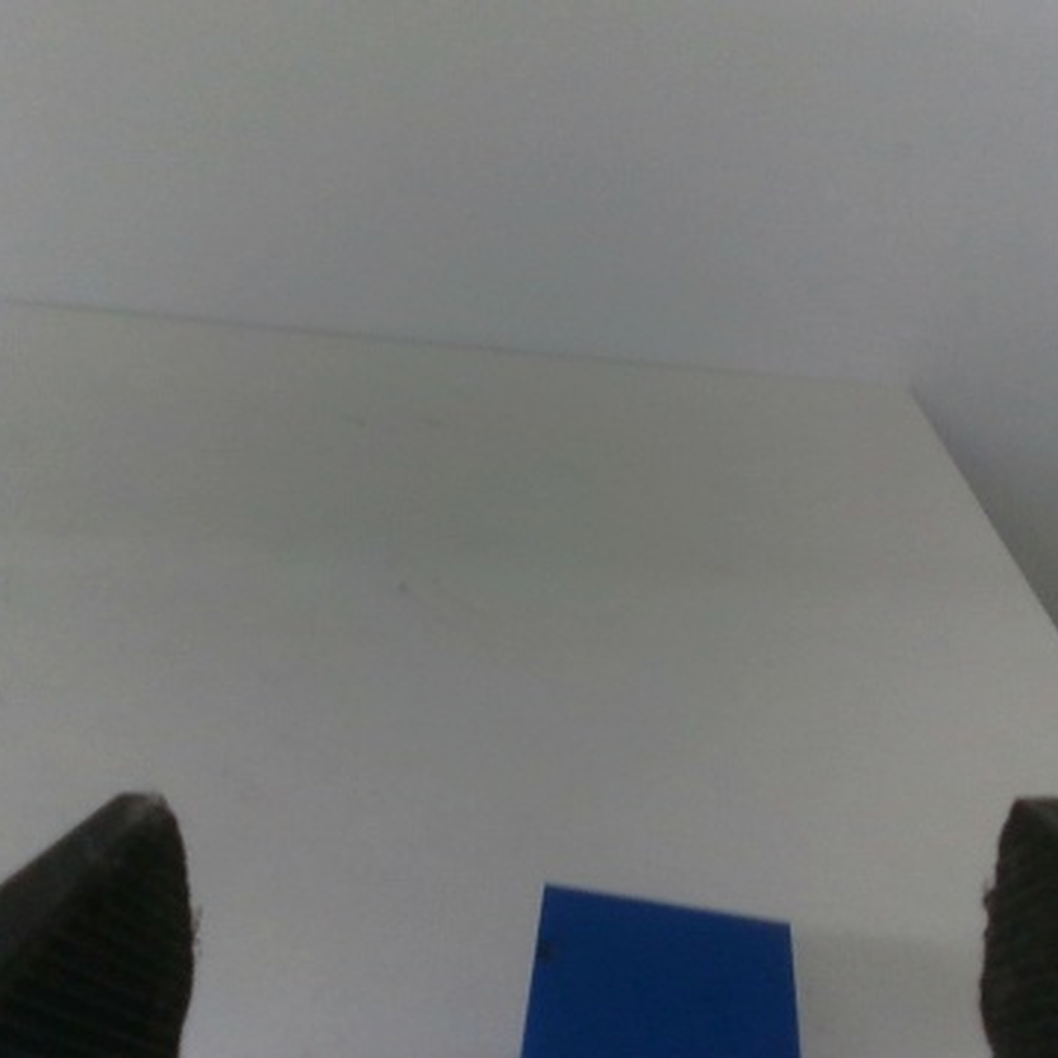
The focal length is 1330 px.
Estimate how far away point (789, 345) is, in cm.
65.6
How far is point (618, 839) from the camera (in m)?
0.36
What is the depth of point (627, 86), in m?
0.59
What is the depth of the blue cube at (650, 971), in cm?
25.7
